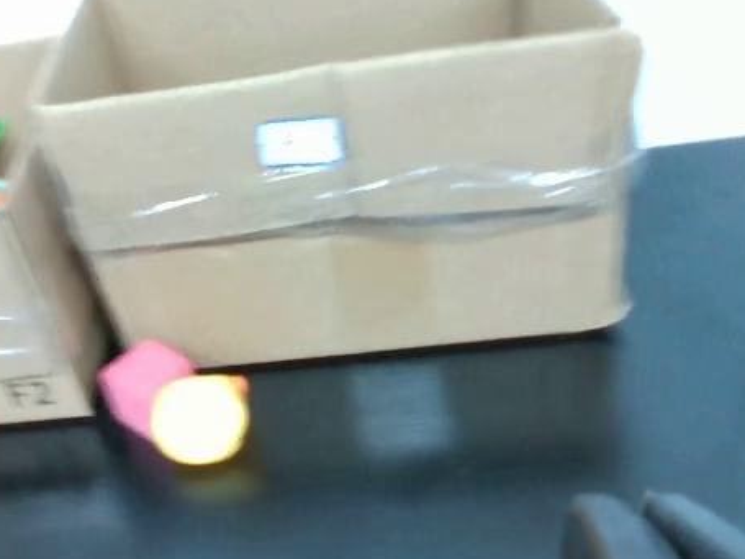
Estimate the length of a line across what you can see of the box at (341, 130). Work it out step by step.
Physical size ≈ 27.4 cm
Edge pixels: (50, 159), (629, 103)
Size in pixels = sqrt((629 - 50)^2 + (159 - 103)^2) = 582 px
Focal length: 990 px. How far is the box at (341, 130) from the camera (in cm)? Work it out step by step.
Distance = focal length * physical size / size in pixels = 990 * 27.4 / 582 = 46.6 cm
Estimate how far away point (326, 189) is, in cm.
48.9
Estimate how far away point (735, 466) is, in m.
0.469
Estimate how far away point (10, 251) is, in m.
0.498
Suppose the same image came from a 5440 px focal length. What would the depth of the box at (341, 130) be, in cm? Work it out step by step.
Distance = focal length * physical size / size in pixels = 5440 * 27.4 / 582 = 256.1 cm
